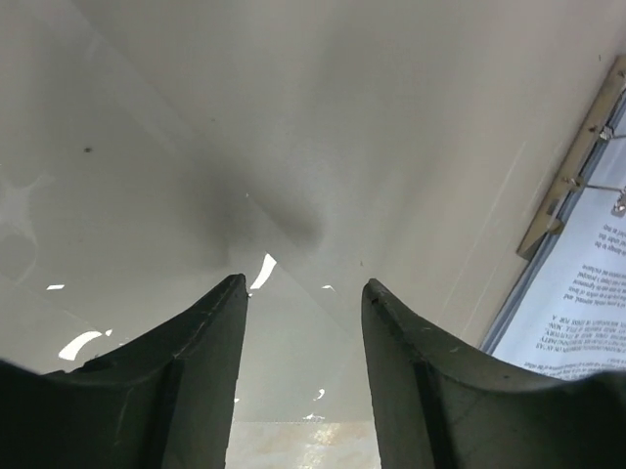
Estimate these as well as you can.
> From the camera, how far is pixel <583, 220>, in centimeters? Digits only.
20.9
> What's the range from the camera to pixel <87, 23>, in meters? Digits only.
0.115
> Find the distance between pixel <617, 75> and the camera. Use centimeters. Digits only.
18.7
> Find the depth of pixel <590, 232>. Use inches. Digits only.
8.4
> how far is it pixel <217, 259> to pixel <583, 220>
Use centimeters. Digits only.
17.6
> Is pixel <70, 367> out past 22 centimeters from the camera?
No
